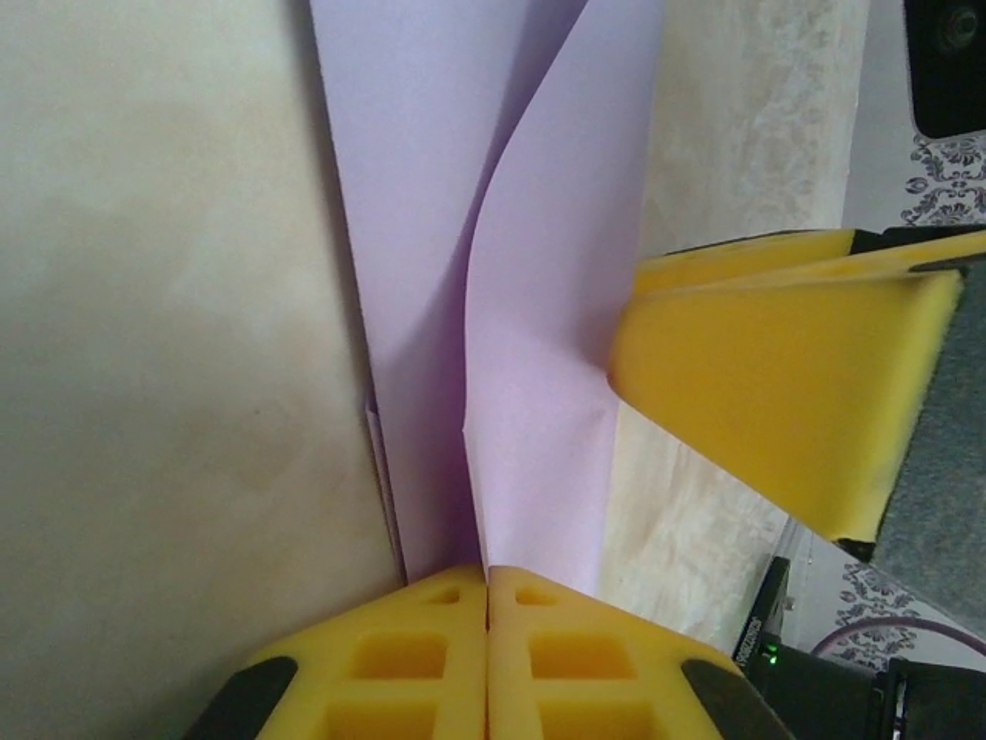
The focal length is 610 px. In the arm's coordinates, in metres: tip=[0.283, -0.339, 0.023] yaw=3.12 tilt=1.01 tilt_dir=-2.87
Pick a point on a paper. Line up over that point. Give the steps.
Paper: pixel (447, 232)
Going straight down, the gripper lands at: (443, 579)
Offset right in the image ≈ -0.005 m
Offset up in the image ≈ 0.054 m
Image right, in the arm's axes = (cos(yaw), sin(yaw)) = (cos(3.12), sin(3.12)) = (-1.000, 0.022)
Image up, in the arm's axes = (-sin(yaw), cos(yaw)) = (-0.022, -1.000)
Move = offset right · image right + offset up · image up = -0.005 · (-1.000, 0.022) + 0.054 · (-0.022, -1.000) = (0.004, -0.054) m
Target = tip + move = (0.283, -0.339) + (0.004, -0.054) = (0.287, -0.393) m
Length of the move = √(0.004² + (-0.054)²) = 0.054 m
Lined up to begin with (within 0.02 m)? 0.054 ≥ 0.02, so no
